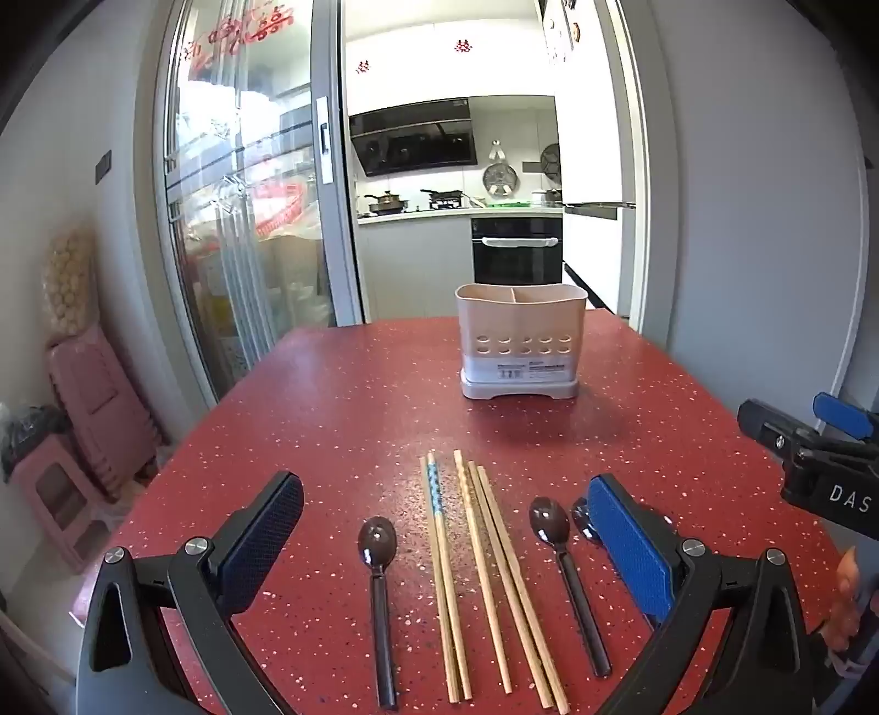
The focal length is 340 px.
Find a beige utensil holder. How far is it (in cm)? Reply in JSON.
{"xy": [520, 334], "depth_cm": 38.1}
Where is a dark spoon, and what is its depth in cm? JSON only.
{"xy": [548, 517], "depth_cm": 25.3}
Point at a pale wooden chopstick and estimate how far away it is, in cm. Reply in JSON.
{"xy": [526, 639], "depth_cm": 16.1}
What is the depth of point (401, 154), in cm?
217.1
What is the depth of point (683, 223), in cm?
48.7
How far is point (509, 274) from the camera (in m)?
2.045
